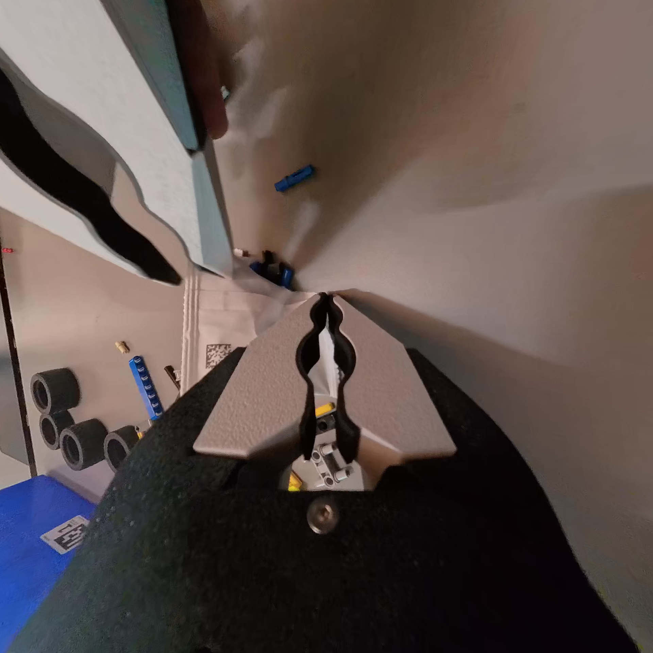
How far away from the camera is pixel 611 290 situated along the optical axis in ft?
0.34

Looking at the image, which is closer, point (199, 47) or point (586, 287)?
point (199, 47)

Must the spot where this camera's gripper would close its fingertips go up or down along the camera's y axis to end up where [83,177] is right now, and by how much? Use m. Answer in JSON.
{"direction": "up", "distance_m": 0.036}

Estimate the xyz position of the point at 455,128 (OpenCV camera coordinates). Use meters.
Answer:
(0.056, -0.087, 0.120)

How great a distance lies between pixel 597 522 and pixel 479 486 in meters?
0.11

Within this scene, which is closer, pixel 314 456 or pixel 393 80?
pixel 393 80

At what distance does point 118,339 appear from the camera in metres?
0.24

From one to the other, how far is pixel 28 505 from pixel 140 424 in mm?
197

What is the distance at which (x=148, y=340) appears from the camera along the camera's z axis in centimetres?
22.7

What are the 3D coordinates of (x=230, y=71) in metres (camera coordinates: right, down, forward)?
(-0.058, -0.153, 0.164)

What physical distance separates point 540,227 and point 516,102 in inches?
2.00

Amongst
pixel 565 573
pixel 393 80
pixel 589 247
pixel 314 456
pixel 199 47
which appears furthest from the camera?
pixel 314 456

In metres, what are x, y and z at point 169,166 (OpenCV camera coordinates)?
(-0.044, -0.045, 0.077)

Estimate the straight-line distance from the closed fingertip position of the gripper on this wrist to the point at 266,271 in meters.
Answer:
0.04

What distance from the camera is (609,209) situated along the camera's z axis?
102 millimetres

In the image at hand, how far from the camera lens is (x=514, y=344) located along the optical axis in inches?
4.72

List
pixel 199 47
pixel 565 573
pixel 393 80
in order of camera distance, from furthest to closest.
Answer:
1. pixel 393 80
2. pixel 199 47
3. pixel 565 573

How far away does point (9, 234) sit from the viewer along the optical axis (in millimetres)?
308

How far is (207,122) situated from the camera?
0.10 metres

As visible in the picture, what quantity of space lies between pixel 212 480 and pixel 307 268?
12.0cm

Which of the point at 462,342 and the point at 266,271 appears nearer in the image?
the point at 462,342

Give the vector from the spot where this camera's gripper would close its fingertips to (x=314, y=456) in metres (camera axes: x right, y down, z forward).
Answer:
(-0.007, 0.093, 0.013)

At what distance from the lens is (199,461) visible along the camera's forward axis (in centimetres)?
6.2

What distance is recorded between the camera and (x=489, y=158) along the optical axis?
0.12m

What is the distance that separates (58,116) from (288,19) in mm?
129

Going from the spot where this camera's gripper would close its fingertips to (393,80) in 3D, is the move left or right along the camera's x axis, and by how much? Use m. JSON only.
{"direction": "right", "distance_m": 0.031}

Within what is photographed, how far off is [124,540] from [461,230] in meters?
0.15
